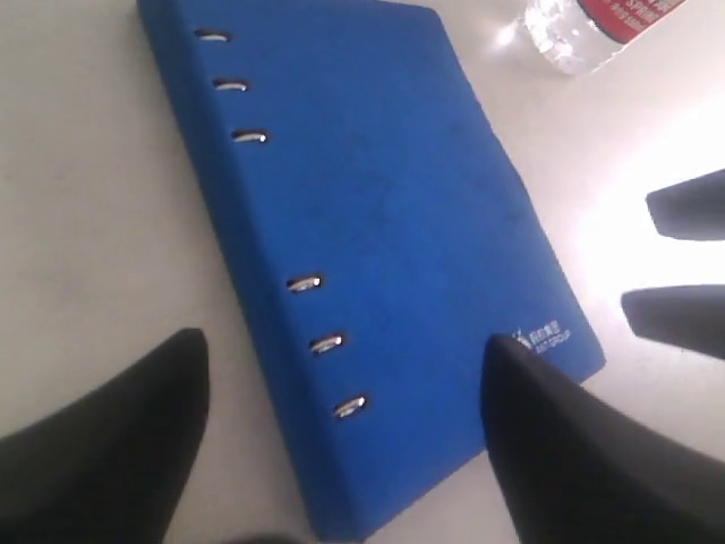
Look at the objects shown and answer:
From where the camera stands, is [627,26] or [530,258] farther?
[627,26]

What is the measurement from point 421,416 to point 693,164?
342 mm

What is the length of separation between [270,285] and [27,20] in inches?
4.59

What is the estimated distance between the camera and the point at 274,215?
170 millimetres

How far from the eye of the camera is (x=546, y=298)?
22.9 centimetres

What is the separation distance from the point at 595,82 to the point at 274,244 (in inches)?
11.91

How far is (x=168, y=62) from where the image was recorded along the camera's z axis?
188 mm

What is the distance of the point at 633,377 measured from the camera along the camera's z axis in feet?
0.881

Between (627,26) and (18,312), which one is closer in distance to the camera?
(18,312)

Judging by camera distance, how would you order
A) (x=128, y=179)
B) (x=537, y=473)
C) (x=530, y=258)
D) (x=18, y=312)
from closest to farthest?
1. (x=537, y=473)
2. (x=18, y=312)
3. (x=128, y=179)
4. (x=530, y=258)

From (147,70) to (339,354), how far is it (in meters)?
0.119

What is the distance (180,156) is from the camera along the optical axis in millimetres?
188

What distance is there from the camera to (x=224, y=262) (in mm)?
180

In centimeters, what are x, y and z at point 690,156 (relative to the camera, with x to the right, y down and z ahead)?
(24.0, -6.5, 41.0)

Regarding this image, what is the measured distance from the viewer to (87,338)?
150 millimetres

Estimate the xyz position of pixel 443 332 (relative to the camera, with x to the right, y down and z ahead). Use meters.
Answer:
(0.028, 0.029, 0.189)

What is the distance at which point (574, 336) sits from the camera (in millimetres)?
230

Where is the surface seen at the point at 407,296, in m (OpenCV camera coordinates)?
(0.016, 0.017, 0.187)

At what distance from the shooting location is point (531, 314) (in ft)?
0.721

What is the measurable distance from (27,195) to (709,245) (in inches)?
15.07

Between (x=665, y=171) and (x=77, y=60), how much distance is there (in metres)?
0.355

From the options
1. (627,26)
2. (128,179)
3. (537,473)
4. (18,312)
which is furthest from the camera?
(627,26)
